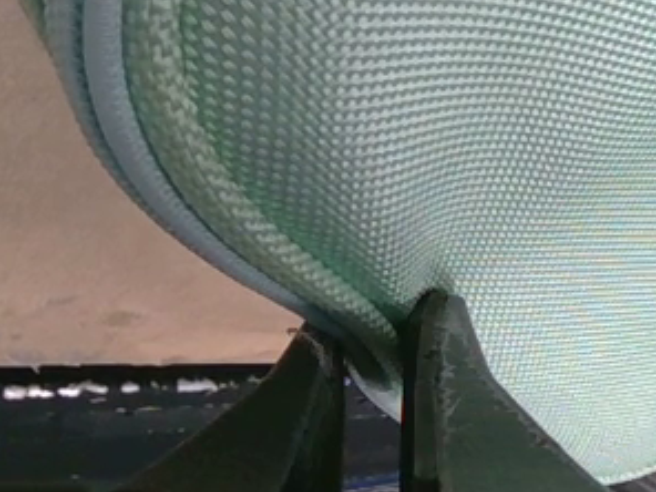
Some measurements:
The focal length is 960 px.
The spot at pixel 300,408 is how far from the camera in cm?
approx. 10.2 cm

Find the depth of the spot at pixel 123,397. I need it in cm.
approx. 27.7 cm

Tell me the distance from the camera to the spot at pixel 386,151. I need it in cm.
approx. 11.2 cm

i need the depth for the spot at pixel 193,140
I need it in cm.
approx. 10.1 cm

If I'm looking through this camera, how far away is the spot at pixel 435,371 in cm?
approx. 11.2 cm

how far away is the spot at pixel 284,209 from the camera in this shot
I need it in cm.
approx. 11.4 cm

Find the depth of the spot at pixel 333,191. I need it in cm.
approx. 11.4 cm

